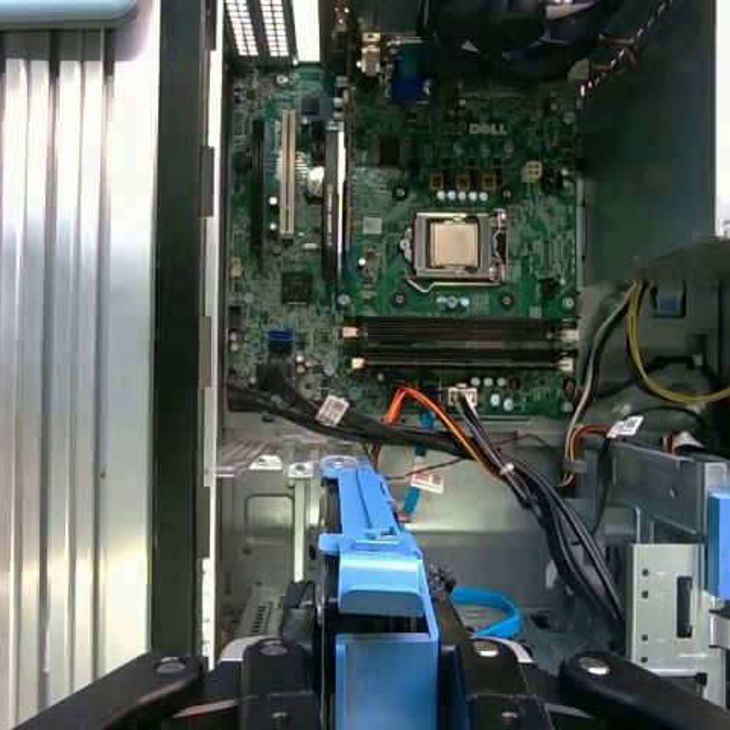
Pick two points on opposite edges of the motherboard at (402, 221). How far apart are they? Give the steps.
Actual span ≈ 20.7 cm
Endpoints: (396, 385), (408, 84)
Span in pixels = √((408 − 396)² + (385 − 84)²) = 301 px
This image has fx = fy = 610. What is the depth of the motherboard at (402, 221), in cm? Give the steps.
Depth = focal length × actual span ÷ span in pixels = 610 × 20.7 ÷ 301 = 42.0 cm
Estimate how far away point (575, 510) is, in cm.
37.4
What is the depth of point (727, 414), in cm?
41.6
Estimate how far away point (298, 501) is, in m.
0.419
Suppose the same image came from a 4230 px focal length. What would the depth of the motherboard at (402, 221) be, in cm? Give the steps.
Depth = focal length × actual span ÷ span in pixels = 4230 × 20.7 ÷ 301 = 290.9 cm
